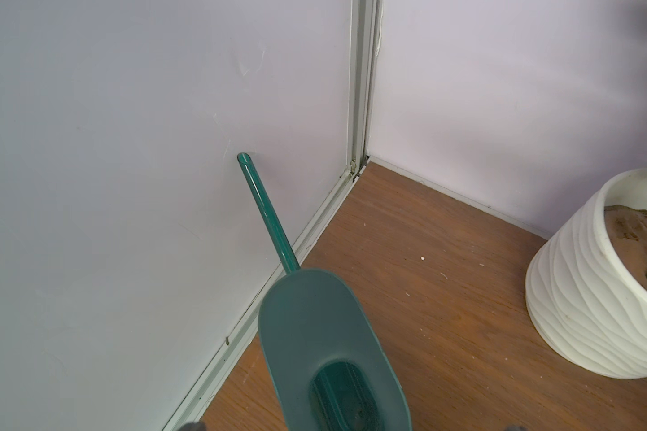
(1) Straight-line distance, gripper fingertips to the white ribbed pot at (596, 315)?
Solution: Roughly 13.8 inches.
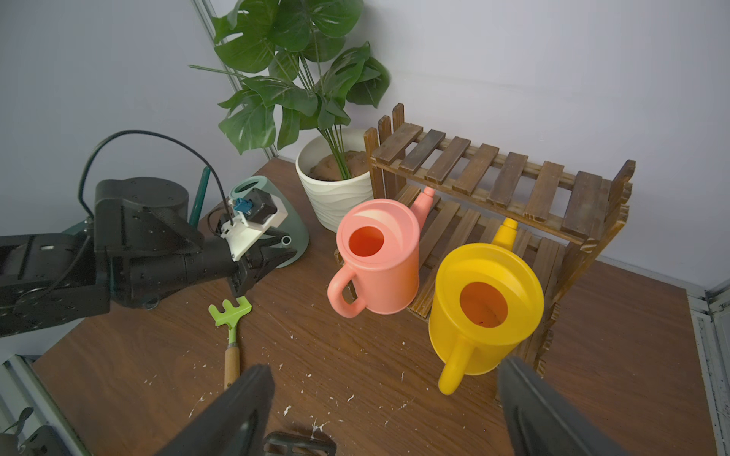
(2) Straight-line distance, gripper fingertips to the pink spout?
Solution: Roughly 10.4 inches.
